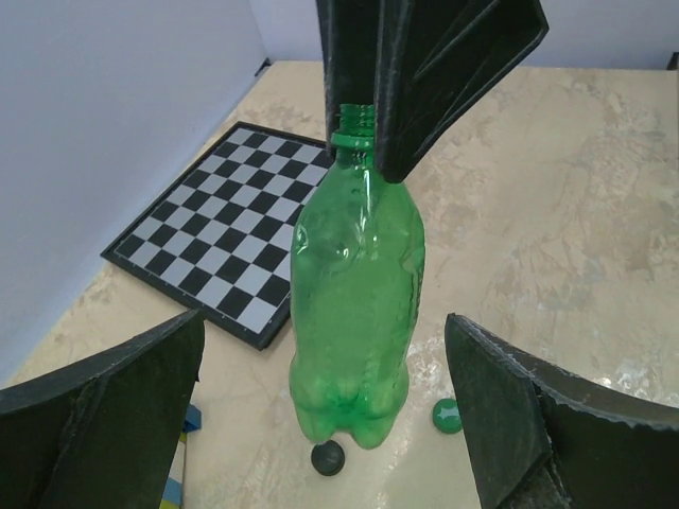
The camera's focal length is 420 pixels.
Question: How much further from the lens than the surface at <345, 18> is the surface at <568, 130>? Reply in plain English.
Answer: Depth-wise, the surface at <568, 130> exceeds the surface at <345, 18> by 0.40 metres.

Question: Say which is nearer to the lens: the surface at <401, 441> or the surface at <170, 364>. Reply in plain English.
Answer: In the comparison between the surface at <401, 441> and the surface at <170, 364>, the closer to the camera is the surface at <170, 364>.

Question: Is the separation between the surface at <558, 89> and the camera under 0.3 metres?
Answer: nope

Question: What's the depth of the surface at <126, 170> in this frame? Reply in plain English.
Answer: The scene depth at the surface at <126, 170> is 0.64 metres.

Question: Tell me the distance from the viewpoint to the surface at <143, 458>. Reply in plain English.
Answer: In this image, the depth of the surface at <143, 458> is roughly 0.10 metres.

